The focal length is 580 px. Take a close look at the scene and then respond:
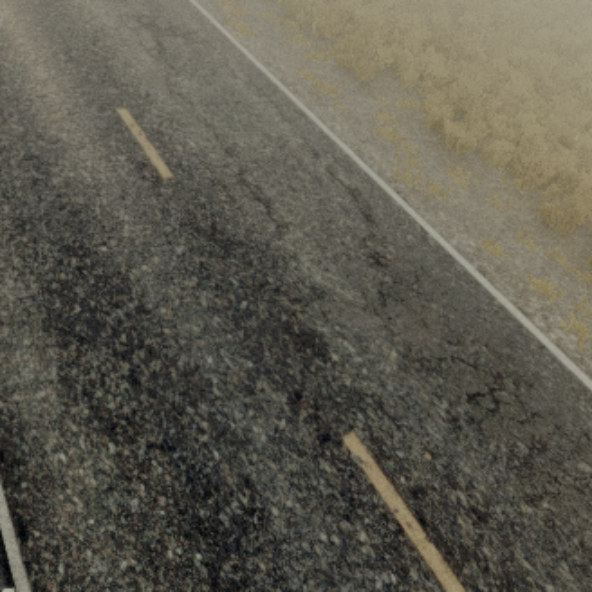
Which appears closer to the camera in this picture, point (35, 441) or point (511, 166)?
point (35, 441)

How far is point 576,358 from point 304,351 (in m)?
4.06

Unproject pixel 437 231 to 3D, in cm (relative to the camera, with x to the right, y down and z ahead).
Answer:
(229, -102, 991)

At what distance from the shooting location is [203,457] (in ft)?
19.5

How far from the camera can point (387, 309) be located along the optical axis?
8.15 metres

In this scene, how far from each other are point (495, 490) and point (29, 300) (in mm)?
5942

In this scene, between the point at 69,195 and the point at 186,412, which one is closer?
the point at 186,412

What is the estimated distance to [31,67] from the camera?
10953 millimetres

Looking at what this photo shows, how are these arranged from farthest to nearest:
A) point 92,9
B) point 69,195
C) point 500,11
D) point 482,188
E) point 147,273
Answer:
point 500,11 → point 92,9 → point 482,188 → point 69,195 → point 147,273

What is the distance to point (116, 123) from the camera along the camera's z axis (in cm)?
1011

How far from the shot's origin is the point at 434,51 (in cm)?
1520

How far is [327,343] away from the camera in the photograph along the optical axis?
7.44m

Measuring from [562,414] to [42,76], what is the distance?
34.2 feet

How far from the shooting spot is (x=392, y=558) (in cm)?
561

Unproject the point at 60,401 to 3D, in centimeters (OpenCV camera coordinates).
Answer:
(-262, 118, 612)

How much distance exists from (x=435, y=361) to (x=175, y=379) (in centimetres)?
336

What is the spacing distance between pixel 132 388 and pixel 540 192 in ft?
29.0

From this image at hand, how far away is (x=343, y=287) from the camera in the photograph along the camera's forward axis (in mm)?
8269

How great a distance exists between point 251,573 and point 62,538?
1.82 metres

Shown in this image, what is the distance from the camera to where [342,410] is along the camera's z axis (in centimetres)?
673

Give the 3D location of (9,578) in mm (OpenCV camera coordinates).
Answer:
(-2206, 2179, 4126)

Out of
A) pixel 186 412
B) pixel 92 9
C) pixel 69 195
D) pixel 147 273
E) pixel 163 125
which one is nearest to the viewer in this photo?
pixel 186 412

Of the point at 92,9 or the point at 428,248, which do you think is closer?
the point at 428,248
